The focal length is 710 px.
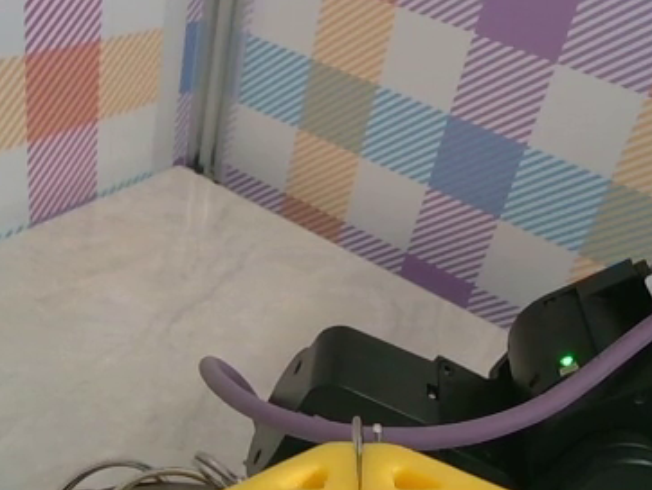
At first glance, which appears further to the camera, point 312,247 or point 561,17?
point 312,247

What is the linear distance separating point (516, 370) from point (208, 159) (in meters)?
0.690

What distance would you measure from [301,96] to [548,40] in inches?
11.58

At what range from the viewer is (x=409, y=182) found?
31.22 inches

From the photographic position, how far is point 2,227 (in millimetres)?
697

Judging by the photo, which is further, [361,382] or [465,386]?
[465,386]

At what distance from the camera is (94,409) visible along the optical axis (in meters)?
0.529

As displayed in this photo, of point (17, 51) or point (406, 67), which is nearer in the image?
point (17, 51)

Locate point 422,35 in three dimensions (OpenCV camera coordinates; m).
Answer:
(0.100, -0.217, 0.719)

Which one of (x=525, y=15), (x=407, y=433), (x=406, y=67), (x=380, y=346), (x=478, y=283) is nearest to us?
(x=407, y=433)

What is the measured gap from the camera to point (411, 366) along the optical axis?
0.920ft

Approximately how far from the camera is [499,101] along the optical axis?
702 mm

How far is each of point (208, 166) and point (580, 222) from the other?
1.528 ft

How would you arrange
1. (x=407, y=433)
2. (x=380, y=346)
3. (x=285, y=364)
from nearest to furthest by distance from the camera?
1. (x=407, y=433)
2. (x=380, y=346)
3. (x=285, y=364)

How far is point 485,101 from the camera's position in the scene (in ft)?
2.330

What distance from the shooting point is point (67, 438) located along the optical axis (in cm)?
50.3

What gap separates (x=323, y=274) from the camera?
730mm

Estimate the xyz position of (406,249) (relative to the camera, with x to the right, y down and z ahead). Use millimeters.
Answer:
(95, 5, 828)

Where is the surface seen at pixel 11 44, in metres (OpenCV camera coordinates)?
(-0.272, -0.174, 0.615)

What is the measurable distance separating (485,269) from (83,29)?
0.482 m

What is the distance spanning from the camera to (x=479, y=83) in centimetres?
70.7

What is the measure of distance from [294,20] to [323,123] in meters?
0.120

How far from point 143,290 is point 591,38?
47.2 centimetres
